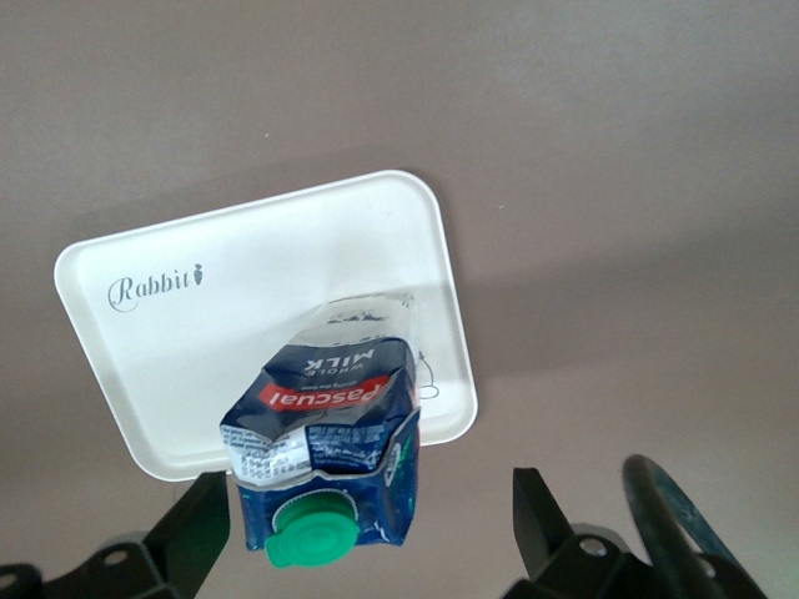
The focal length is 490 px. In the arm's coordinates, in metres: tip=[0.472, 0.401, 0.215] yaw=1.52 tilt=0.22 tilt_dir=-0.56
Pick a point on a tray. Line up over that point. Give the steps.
Tray: pixel (189, 362)
Going straight down, the gripper lands at: (370, 477)
Gap right in the picture ≈ -0.188 m
Gap up in the picture ≈ -0.060 m (measured in the arm's xy plane; from this camera angle, the point appears above the landing spot)
Picture right, in the arm's axes = (cos(yaw), sin(yaw)) = (cos(1.52), sin(1.52)) = (0.051, 0.999)
Picture up, in the arm's axes = (-sin(yaw), cos(yaw)) = (-0.999, 0.051)
Move = gap right × picture right + gap up × picture up = -0.188 × (0.051, 0.999) + (-0.060) × (-0.999, 0.051) = (0.050, -0.191) m
New position = tip + move = (0.472, 0.401) + (0.050, -0.191) = (0.522, 0.210) m
Length of the move = √(0.050² + (-0.191)²) = 0.197 m
Lined up before the move (within 0.02 m)? 0.197 ≥ 0.02, so no
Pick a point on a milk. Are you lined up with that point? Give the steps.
Milk: pixel (331, 426)
Going straight down, the gripper lands at: (370, 477)
Gap right in the picture ≈ -0.015 m
Gap up in the picture ≈ 0.013 m
Picture right, in the arm's axes = (cos(yaw), sin(yaw)) = (cos(1.52), sin(1.52)) = (0.051, 0.999)
Picture up, in the arm's axes = (-sin(yaw), cos(yaw)) = (-0.999, 0.051)
Move = gap right × picture right + gap up × picture up = -0.015 × (0.051, 0.999) + 0.013 × (-0.999, 0.051) = (-0.014, -0.014) m
New position = tip + move = (0.472, 0.401) + (-0.014, -0.014) = (0.458, 0.387) m
Length of the move = √((-0.014)² + (-0.014)²) = 0.01980 m
Lined up (within 0.02 m)? 0.01980 < 0.02, so yes
